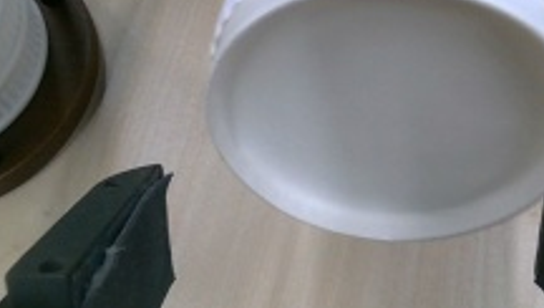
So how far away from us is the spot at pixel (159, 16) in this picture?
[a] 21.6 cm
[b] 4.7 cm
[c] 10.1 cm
[a] 21.6 cm
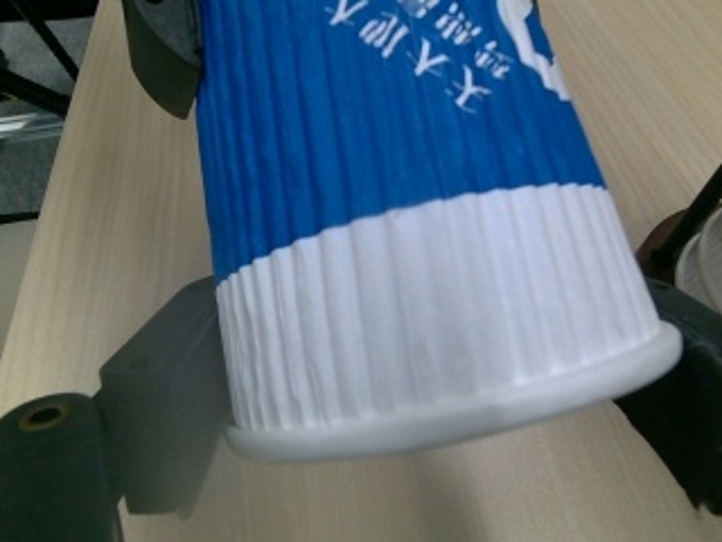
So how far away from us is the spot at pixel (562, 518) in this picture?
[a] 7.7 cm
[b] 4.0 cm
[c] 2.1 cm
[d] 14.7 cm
[d] 14.7 cm
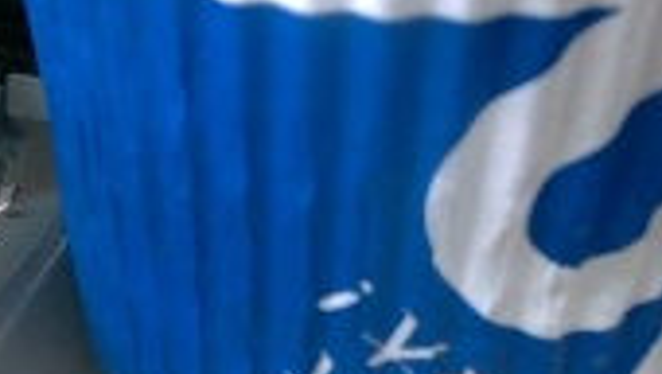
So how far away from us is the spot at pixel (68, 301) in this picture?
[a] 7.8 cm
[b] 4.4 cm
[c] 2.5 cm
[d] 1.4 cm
[a] 7.8 cm
